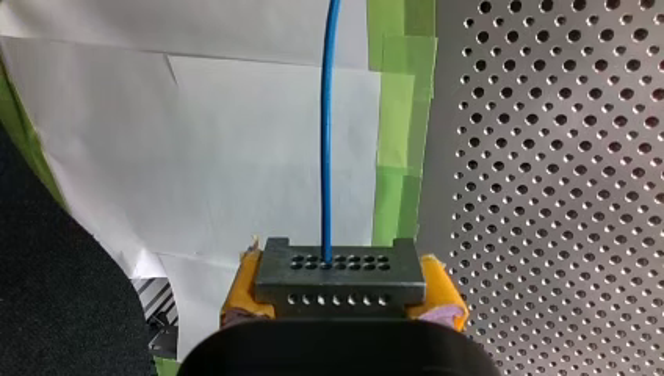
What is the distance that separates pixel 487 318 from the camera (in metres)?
0.462

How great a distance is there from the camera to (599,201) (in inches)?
14.80

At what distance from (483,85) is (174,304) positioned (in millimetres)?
504

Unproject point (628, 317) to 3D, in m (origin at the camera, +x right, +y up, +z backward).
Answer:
(0.262, -0.103, -0.420)

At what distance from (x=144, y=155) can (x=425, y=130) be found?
0.293 metres

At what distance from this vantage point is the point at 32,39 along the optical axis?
1.500 ft

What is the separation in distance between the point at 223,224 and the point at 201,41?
7.81 inches

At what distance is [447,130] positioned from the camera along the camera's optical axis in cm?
38.0

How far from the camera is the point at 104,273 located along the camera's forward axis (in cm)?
55.0

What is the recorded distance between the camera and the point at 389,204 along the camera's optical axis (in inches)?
16.88

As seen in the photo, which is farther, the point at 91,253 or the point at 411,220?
the point at 91,253

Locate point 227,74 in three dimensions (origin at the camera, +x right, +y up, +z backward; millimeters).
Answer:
(-93, 111, -413)

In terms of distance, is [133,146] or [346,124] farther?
[133,146]

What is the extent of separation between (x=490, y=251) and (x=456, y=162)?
3.66 inches

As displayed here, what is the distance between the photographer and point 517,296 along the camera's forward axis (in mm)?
440

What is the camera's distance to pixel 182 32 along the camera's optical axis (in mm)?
412

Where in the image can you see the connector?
(337,274)

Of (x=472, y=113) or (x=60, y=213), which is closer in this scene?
(x=472, y=113)
